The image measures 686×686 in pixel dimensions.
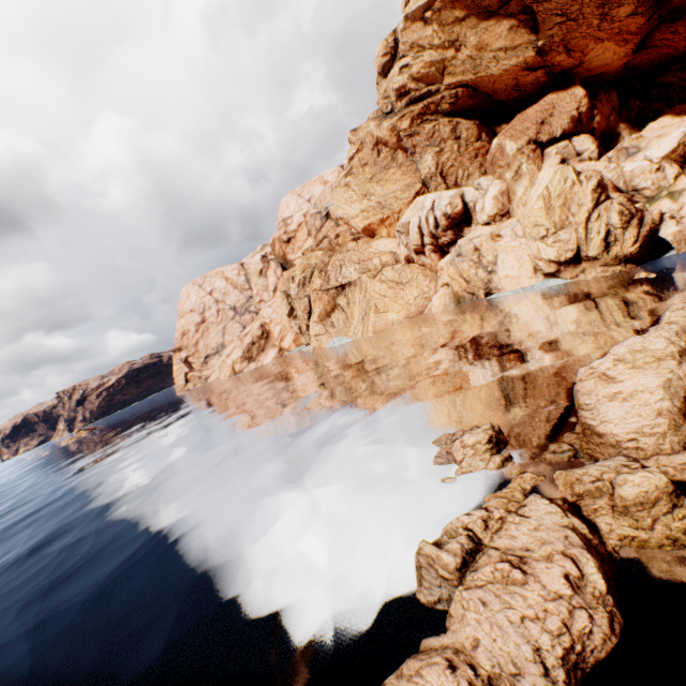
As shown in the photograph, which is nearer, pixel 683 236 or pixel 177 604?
pixel 177 604

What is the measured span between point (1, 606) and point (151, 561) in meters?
8.38

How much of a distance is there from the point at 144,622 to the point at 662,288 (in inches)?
1035

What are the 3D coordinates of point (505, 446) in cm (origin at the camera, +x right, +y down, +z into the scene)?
(508, 323, 1073)

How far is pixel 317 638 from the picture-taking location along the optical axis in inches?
289

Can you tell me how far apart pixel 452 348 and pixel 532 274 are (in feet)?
47.2

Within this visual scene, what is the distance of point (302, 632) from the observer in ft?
25.0

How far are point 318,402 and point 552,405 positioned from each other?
15.9m

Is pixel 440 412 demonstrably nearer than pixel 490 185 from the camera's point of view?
Yes

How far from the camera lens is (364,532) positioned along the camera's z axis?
9.88m

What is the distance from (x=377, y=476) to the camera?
12352mm

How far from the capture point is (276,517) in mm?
12617

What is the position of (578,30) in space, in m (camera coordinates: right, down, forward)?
(19.76, -26.25, 28.81)

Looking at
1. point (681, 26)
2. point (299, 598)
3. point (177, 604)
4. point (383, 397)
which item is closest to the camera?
point (299, 598)

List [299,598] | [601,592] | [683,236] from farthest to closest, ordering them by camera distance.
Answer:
1. [683,236]
2. [299,598]
3. [601,592]

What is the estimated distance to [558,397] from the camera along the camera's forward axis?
1228 centimetres

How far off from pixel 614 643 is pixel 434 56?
48.5 m

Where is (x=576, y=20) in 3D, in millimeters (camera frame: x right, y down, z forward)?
(19063, -26338, 28047)

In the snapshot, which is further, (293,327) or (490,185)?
(293,327)

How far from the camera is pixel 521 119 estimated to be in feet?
114

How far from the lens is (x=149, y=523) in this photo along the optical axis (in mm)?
16938

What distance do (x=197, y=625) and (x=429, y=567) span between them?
658cm

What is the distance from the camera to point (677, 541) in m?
6.04
